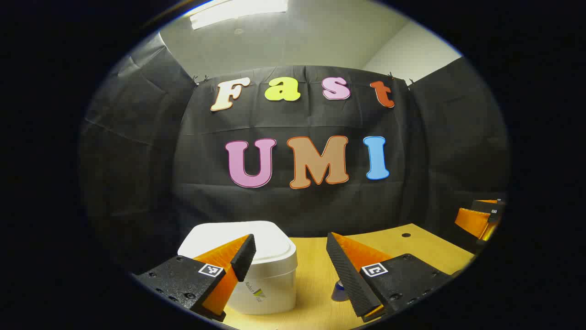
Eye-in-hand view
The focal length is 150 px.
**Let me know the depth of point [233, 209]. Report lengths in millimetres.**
approx. 753 millimetres

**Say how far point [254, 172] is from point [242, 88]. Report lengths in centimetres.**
approx. 64.8 centimetres

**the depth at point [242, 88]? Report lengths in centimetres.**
approx. 80.5 centimetres

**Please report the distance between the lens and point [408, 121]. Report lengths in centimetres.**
approx. 68.9 centimetres

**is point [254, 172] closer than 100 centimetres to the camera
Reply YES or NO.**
YES

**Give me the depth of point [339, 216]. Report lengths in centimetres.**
approx. 74.7 centimetres

